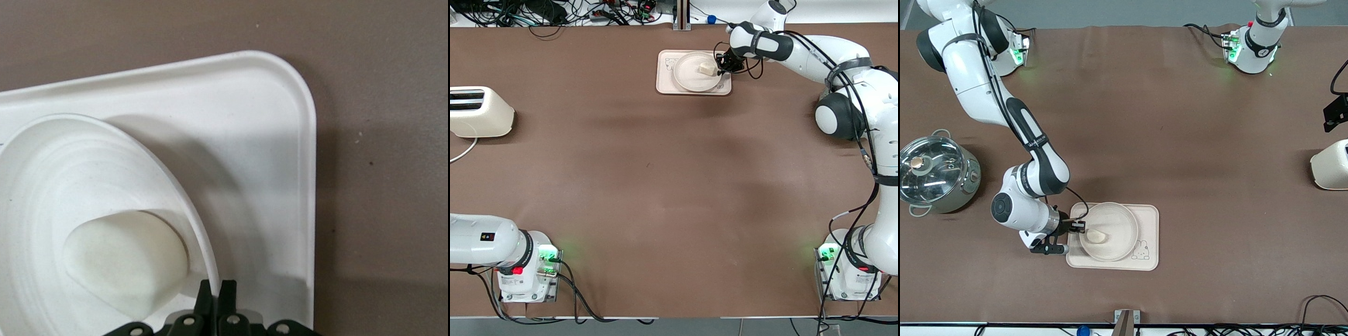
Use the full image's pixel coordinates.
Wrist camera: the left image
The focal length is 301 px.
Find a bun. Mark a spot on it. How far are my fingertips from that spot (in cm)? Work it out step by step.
Where the fingertips would meet: pixel (218, 297), depth ~ 16.4 cm
Bun: pixel (124, 260), depth ~ 14.9 cm
Ahead = object depth - fingertip depth = 14.9 - 16.4 = -1.5 cm
Right of the fingertips ~ -4.6 cm
Down from the fingertips ~ -2.3 cm
Straight-line distance = sqrt(ahead**2 + right**2 + down**2) = sqrt((-1.5)**2 + (-4.6)**2 + (-2.3)**2) = 5.4 cm
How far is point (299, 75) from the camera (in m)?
0.140
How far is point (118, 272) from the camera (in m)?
0.149
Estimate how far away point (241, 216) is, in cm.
15.6
